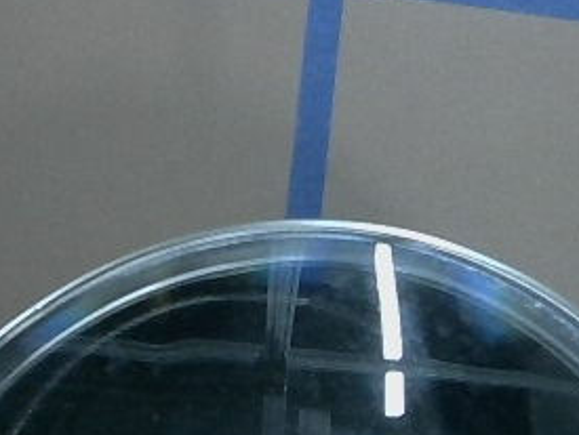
How far into the scene is the point at column 346, row 164, counting from the camera? Answer in cm. Round it. Reply in plain English.

It's roughly 28 centimetres from the lens.

distance from camera to the point at column 392, row 13? Answer in cm. Round it. Reply in plain English.

Around 28 centimetres.

Tell me the distance between the camera and the point at column 489, row 116. Answer in cm. Round it. Reply in plain English.

It's about 28 centimetres away.

Would you say the point at column 24, row 45 sits under 13 centimetres away from the camera?

no

From where this photo was taken, how far away is the point at column 22, row 238? Answer in cm. Round it. Reply in plain English.

The point at column 22, row 238 sits about 26 centimetres away.

Give the depth of the point at column 228, row 106 relative to the camera. Answer in cm. Round it. Reply in plain English.

Roughly 27 centimetres from the viewpoint.

